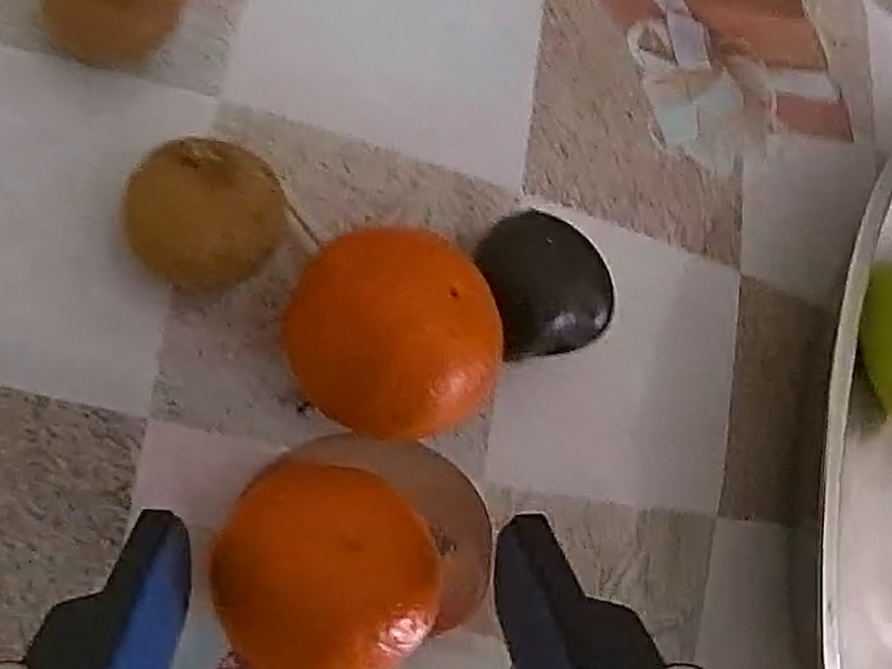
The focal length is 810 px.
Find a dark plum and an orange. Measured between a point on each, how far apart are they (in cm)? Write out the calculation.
Dark plum: at (544, 282), depth ≈ 14.3 cm
Orange: at (326, 574), depth ≈ 11.4 cm
Gap in the image plane ≈ 5.9 cm
Depth gap = 14.3 - 11.4 = 2.9 cm
Total distance = √(gap in the image plane² + depth gap²) = √(5.9² + 2.9²) = 6.6 cm
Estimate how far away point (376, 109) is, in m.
0.160
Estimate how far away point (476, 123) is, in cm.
16.6
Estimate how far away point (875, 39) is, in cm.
22.4
